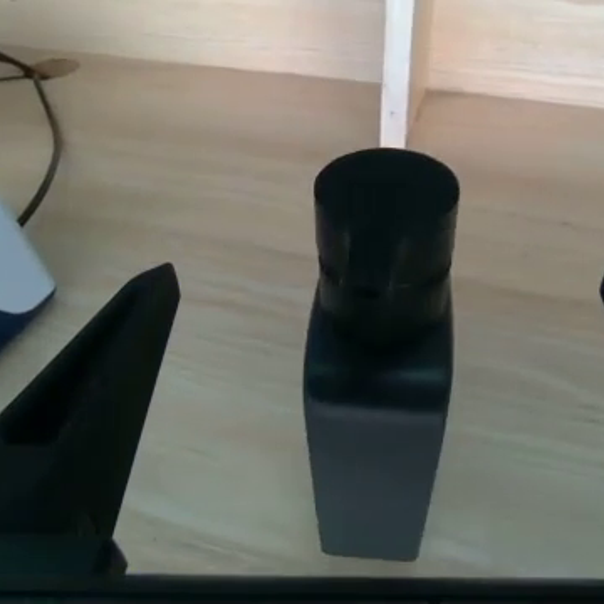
Is the bottle at <383, 418> more than 76 millimetres wide, edge to edge? No
